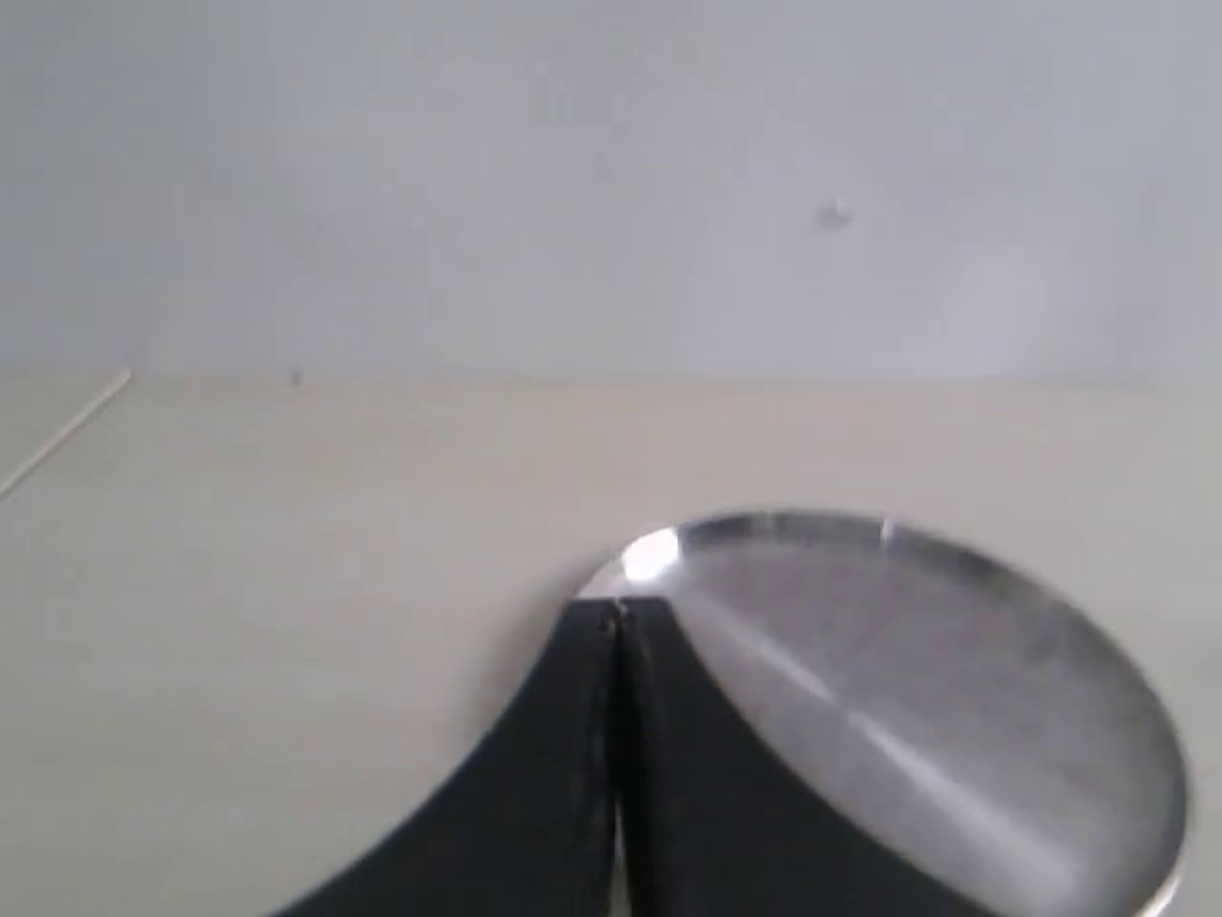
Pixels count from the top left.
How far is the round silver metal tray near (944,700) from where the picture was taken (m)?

0.414m

